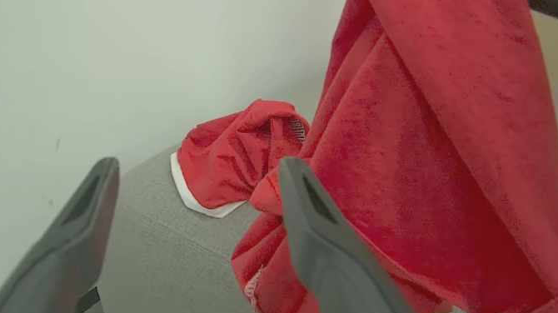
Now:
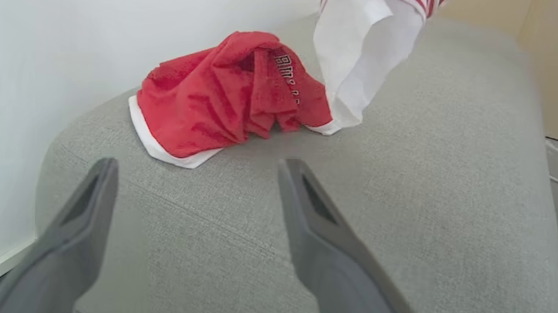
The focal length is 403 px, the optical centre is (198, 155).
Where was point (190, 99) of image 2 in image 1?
[219, 158]
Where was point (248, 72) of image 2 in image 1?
[267, 136]
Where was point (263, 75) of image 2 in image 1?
[279, 139]
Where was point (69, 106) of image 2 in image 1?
[122, 159]
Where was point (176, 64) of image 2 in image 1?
[210, 126]
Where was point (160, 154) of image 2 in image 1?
[193, 205]
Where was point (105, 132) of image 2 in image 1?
[150, 185]
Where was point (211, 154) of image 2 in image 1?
[237, 206]
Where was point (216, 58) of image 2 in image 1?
[240, 124]
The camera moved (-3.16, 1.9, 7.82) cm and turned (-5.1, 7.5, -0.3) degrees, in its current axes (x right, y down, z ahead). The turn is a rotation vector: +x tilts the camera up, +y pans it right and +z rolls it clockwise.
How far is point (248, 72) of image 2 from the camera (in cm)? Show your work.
Same point in image 1: (267, 136)
Lens distortion: small
Without the rotation = (267, 136) rotated by (5.1, -7.5, 0.3) degrees = (214, 100)
Disparity in x = 214 - 248 = -34 px
Pixels from centre = 214 - 198 = 16 px
Depth = (focal length × move right - pixels from centre × move ahead) / disparity = (403 × (-3.16) - 16 × 7.82) / (-34) = (-1273.48 - 125.12) / (-34) = -1398.6 / (-34) = 41.1 cm
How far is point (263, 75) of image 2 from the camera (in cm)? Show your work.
Same point in image 1: (279, 139)
Lens distortion: small
Without the rotation = (279, 139) rotated by (5.1, -7.5, 0.3) degrees = (226, 104)
Disparity in x = 226 - 263 = -37 px
Pixels from centre = 226 - 198 = 28 px
Depth = (focal length × move right - pixels from centre × move ahead) / disparity = (403 × (-3.16) - 28 × 7.82) / (-37) = (-1273.48 - 218.96) / (-37) = -1492.44 / (-37) = 40.3 cm
